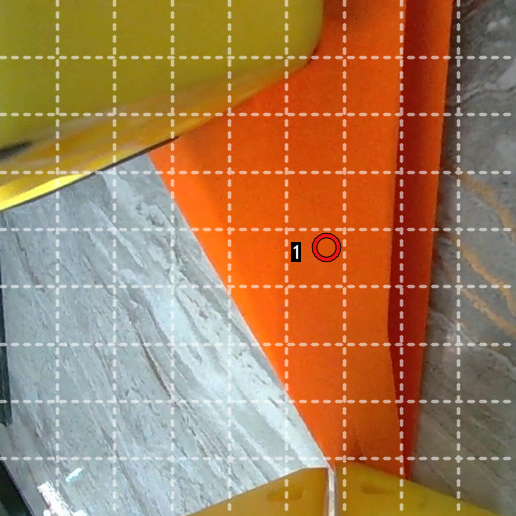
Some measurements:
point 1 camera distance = 8.1 cm.
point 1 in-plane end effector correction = Left by 0.1 cm, up by 4.5 cm.
